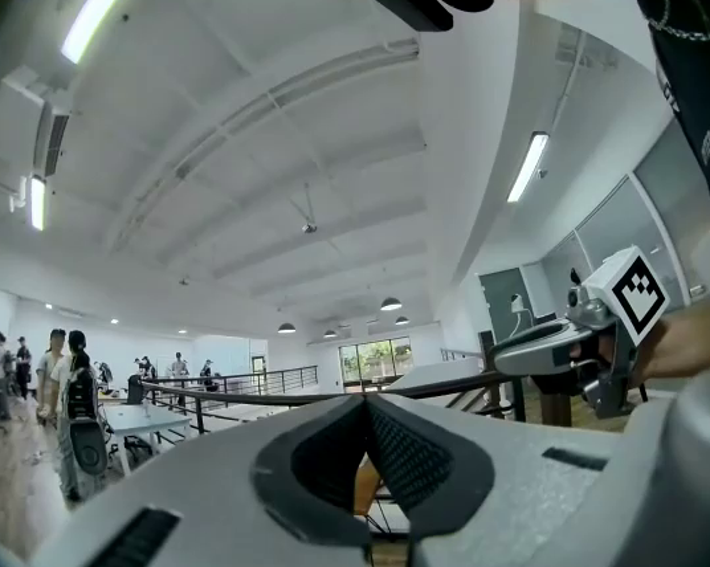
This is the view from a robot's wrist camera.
Which of these two is further from the camera: the point at (452, 281), the point at (329, 255)? -> The point at (329, 255).
distance camera the point at (213, 208) -> Around 9.3 feet.
What is the distance between the camera and the point at (497, 388)? -> Around 6.5 feet.
Of the point at (286, 364) and the point at (190, 293), which has the smaller depth? -> The point at (190, 293).
Find the depth of the point at (212, 249). -> Around 12.5 feet.
How far apart, point to point, are the point at (286, 364) and the point at (329, 255)? -> Around 13.3 feet.
